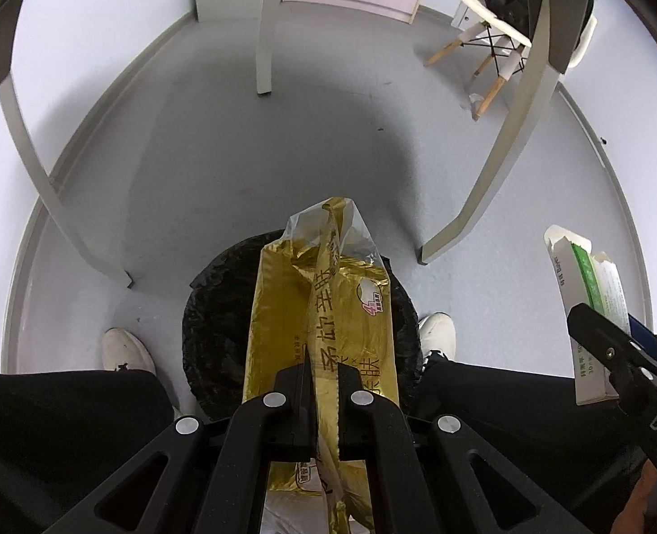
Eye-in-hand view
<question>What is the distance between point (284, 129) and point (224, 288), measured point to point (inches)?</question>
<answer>21.4 in</answer>
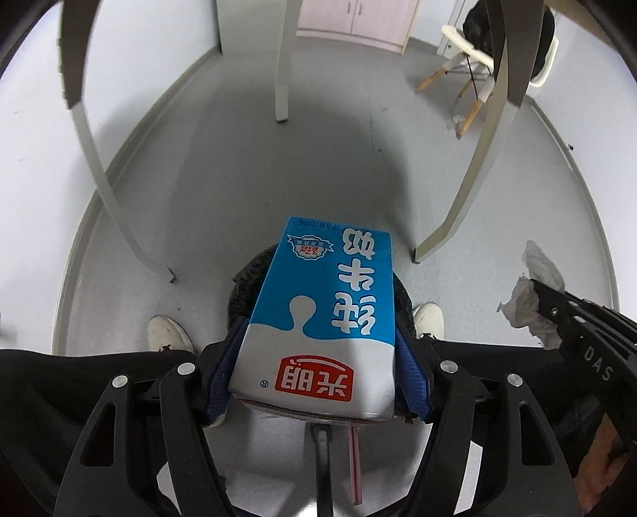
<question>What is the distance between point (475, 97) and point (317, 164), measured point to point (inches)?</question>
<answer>54.3 in</answer>
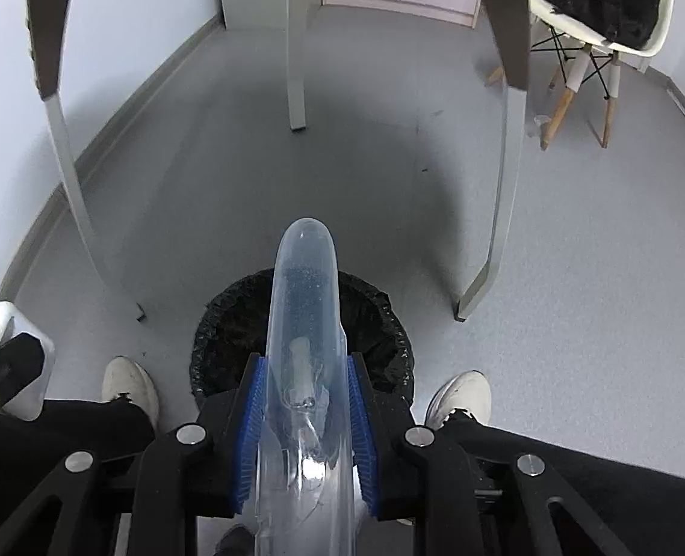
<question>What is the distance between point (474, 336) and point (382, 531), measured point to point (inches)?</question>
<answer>16.0 in</answer>
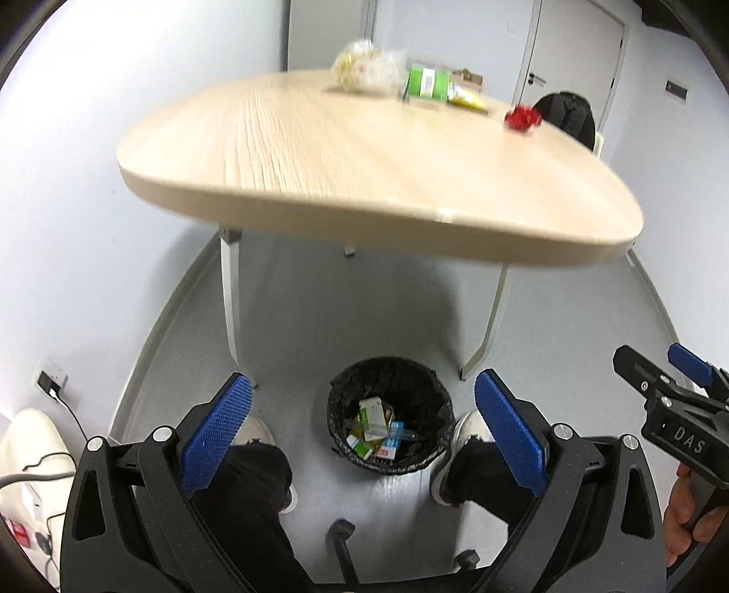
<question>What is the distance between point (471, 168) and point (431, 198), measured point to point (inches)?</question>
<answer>2.3 in</answer>
